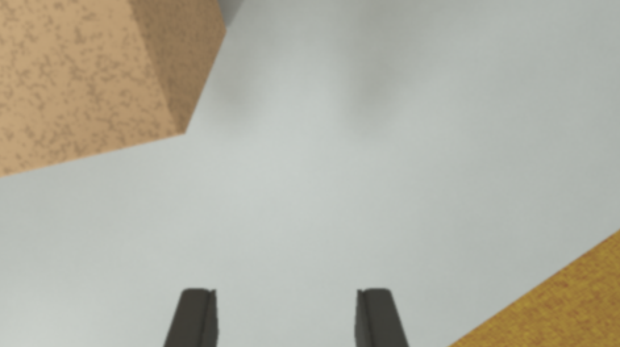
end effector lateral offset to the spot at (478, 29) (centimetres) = 5 to the right
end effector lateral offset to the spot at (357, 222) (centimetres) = 2 to the right
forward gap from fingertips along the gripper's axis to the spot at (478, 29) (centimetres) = 5
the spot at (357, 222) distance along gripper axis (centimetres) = 5
